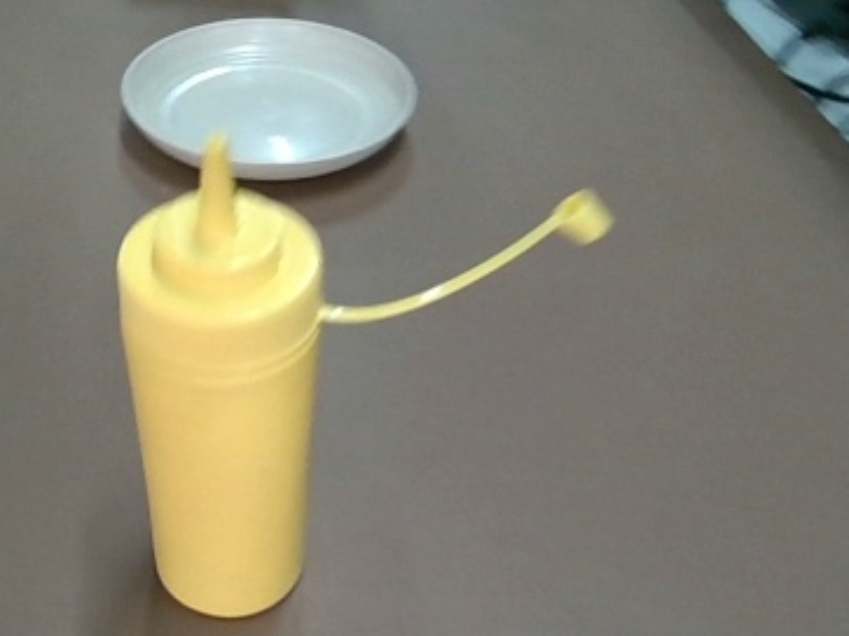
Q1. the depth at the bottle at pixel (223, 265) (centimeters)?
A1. 25.6 centimeters, roughly.

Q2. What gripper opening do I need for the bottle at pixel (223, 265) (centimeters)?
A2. Somewhere near 5.8 centimeters.

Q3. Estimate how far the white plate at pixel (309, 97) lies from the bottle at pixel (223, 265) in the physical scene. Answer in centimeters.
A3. Approximately 43.1 centimeters.

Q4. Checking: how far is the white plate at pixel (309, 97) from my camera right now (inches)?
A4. The depth is 25.4 inches.

